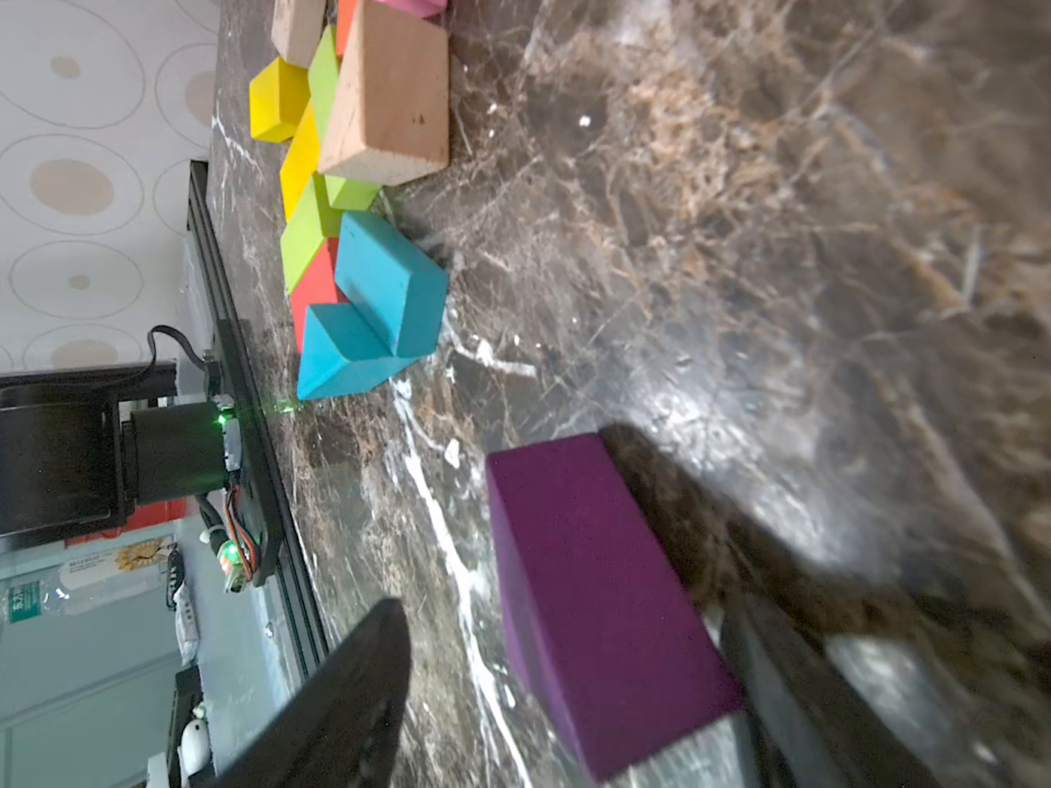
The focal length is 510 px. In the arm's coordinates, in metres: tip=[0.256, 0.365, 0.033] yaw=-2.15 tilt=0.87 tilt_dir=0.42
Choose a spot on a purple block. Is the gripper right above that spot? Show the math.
Purple block: pixel (614, 658)
Spot straight below the gripper: (572, 621)
Offset right in the picture: about 0.011 m
Offset up in the picture: about 0.000 m
Picture right, in the arm's axes = (cos(yaw), sin(yaw)) = (cos(-2.15), sin(-2.15)) = (-0.547, -0.837)
Picture up, in the arm's axes = (-sin(yaw), cos(yaw)) = (0.837, -0.547)
Move = offset right * picture right + offset up * picture up = 0.011 * (-0.547, -0.837) + 0.000 * (0.837, -0.547) = (-0.006, -0.009) m
Target = tip + move = (0.256, 0.365) + (-0.006, -0.009) = (0.250, 0.356) m
Length of the move = sqrt((-0.006)^2 + (-0.009)^2) = 0.011 m
Lined up (within 0.02 m)? 0.011 < 0.02, so yes
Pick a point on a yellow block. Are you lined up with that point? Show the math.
Yellow block: pixel (278, 89)
Spot straight below the gripper: (572, 621)
Offset right in the picture: about -0.221 m
Offset up in the picture: about 0.157 m
Picture right, in the arm's axes = (cos(yaw), sin(yaw)) = (cos(-2.15), sin(-2.15)) = (-0.547, -0.837)
Picture up, in the arm's axes = (-sin(yaw), cos(yaw)) = (0.837, -0.547)
Move = offset right * picture right + offset up * picture up = -0.221 * (-0.547, -0.837) + 0.157 * (0.837, -0.547) = (0.252, 0.099) m
Target = tip + move = (0.256, 0.365) + (0.252, 0.099) = (0.508, 0.464) m
Length of the move = sqrt(0.252^2 + 0.099^2) = 0.271 m
Lined up (within 0.02 m)? 0.271 >= 0.02, so no
